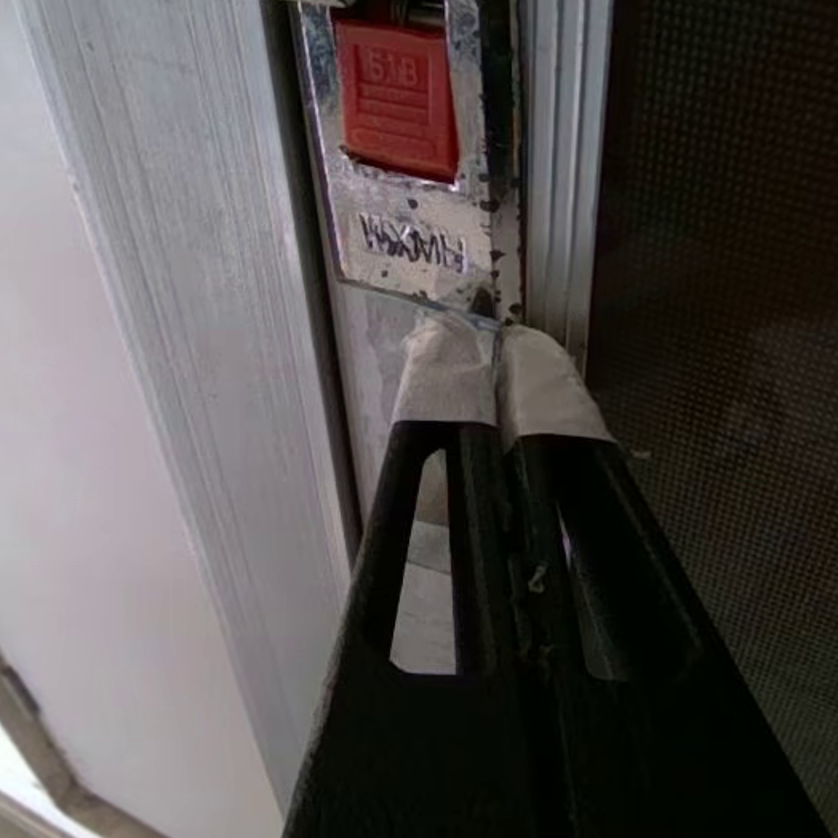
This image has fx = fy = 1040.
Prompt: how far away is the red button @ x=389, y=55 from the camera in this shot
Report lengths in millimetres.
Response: 100 mm, roughly.

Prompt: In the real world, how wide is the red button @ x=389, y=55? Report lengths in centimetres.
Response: Best guess: 1.1 cm.

